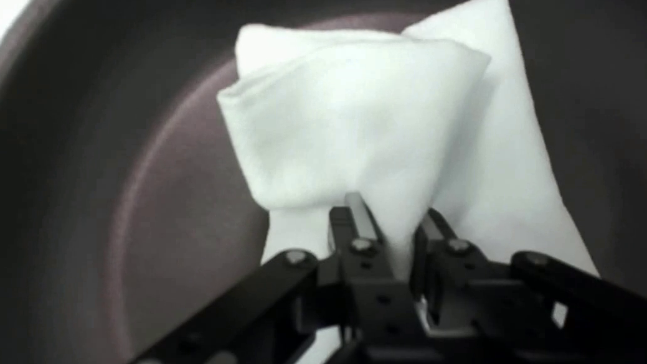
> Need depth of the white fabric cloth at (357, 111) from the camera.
Approximately 0.151 meters
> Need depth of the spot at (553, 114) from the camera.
Approximately 0.191 meters
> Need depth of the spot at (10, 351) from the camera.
Approximately 0.175 meters
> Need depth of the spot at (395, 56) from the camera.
Approximately 0.146 meters
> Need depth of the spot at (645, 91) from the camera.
Approximately 0.174 meters
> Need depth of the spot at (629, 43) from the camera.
Approximately 0.171 meters
